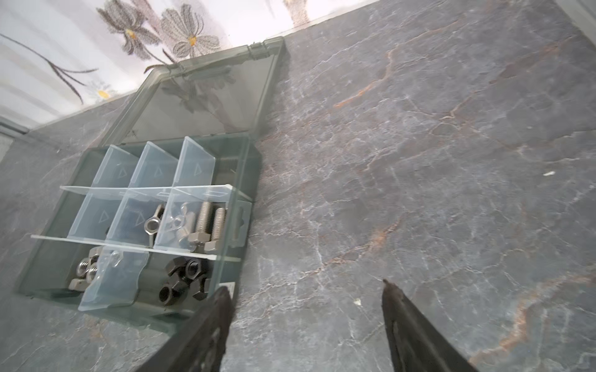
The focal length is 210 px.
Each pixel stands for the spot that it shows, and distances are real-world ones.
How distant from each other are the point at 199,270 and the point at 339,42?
351mm

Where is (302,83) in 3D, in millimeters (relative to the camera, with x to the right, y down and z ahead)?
(-4, -133, 316)

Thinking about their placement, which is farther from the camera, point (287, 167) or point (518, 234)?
point (287, 167)

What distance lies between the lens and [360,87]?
283 mm

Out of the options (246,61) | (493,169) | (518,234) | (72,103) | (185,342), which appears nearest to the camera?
(185,342)

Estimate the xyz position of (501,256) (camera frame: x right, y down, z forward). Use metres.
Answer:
(0.163, 0.062, 0.176)

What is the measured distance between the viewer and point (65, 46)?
1.363ft

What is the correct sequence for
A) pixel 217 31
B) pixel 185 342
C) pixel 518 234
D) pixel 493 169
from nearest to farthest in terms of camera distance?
pixel 185 342
pixel 518 234
pixel 493 169
pixel 217 31

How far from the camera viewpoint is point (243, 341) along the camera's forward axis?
0.210 meters

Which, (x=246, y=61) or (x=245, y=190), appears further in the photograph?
(x=246, y=61)

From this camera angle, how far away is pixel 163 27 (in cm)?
39.7

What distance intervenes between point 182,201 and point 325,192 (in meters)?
0.166

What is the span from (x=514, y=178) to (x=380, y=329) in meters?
0.177

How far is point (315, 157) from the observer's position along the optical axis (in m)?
0.263

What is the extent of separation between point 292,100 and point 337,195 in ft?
0.507

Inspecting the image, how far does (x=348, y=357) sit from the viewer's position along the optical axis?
0.181 m

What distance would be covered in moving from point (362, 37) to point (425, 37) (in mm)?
85

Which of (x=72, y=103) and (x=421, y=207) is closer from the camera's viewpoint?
(x=421, y=207)

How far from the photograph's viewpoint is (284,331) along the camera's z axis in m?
0.202

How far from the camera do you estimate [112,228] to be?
239mm

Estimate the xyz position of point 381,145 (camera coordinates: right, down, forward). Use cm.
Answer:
(8.7, -3.5, 24.4)

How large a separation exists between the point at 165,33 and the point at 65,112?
15.75 inches

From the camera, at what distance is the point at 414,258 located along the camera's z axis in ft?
0.635
